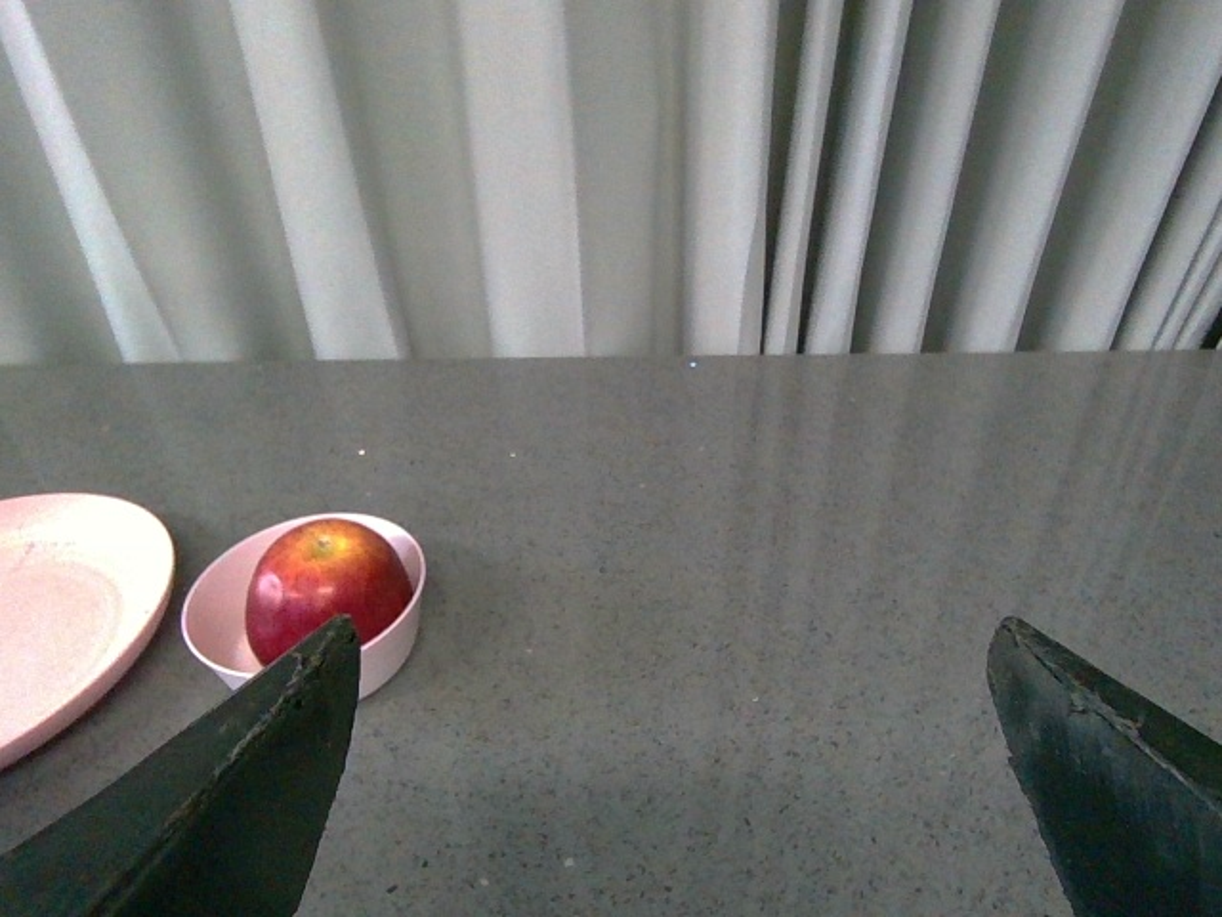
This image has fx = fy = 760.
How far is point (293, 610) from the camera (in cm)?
35.5
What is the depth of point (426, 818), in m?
0.329
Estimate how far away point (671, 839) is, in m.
0.322
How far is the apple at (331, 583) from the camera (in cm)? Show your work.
Actual size ≈ 7.4 cm
Edges: (248, 600), (403, 569)
Size in the image = √((403 - 248)² + (600 - 569)²) = 158 px
Distance from the camera = focal length × actual size / size in the image = 760 × 7.4 / 158 = 35.6 cm
